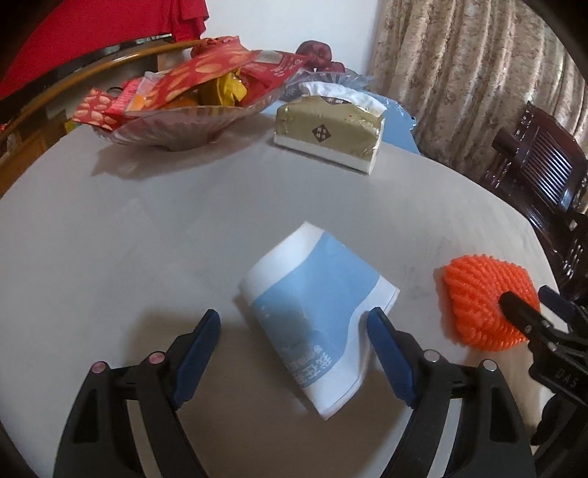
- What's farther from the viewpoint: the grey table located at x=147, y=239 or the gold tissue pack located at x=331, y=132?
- The gold tissue pack.
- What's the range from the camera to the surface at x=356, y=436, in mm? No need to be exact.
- 82 mm.
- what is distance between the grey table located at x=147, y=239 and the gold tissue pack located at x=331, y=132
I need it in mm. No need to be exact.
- 199 mm.
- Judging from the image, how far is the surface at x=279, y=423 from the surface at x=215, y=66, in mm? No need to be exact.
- 288 mm.
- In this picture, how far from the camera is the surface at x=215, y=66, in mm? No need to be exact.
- 159 mm.
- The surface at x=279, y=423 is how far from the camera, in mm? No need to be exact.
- 86 mm.
